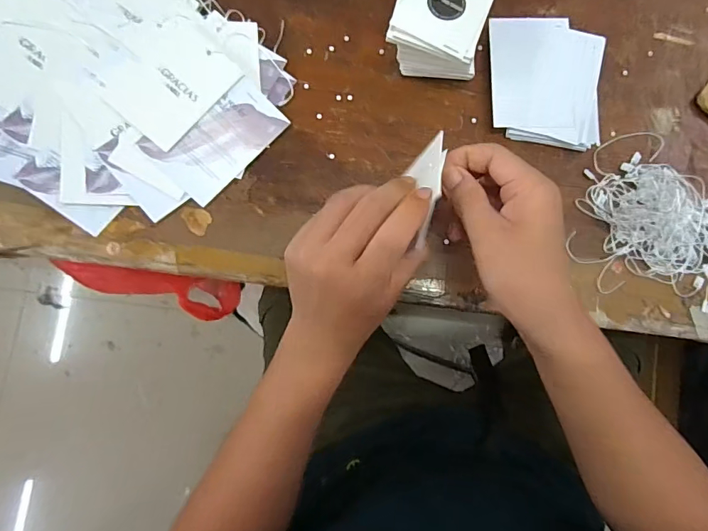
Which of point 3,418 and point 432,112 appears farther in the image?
point 3,418

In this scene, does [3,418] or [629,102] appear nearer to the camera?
[629,102]

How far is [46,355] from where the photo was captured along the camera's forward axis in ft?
3.708

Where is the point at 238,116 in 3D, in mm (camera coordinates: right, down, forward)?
(-93, -124, 384)

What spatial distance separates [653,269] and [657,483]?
0.167 metres

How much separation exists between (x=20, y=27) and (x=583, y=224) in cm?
46.5

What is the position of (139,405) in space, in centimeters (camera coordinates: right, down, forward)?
(-47.4, 31.3, 112.3)

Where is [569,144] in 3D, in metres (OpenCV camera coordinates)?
(0.183, -0.102, 0.357)

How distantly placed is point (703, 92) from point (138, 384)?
1.180 m

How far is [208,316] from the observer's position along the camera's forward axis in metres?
0.828

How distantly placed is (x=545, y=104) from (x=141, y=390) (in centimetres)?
108.0

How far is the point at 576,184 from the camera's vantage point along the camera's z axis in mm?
366

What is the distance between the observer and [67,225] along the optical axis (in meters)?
0.395

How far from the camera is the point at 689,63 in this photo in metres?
0.372

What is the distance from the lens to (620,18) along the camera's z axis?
1.245ft

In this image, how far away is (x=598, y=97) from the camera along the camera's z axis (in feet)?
1.229

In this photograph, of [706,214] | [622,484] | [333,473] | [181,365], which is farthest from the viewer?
[181,365]

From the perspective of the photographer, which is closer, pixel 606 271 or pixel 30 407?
pixel 606 271

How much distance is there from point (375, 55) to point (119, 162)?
22.9cm

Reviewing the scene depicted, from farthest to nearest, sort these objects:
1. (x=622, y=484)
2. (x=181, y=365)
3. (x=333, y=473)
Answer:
(x=181, y=365), (x=333, y=473), (x=622, y=484)

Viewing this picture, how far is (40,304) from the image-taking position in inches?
44.86

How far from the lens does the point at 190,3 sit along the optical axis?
386 mm

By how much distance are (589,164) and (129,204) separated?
1.261 ft
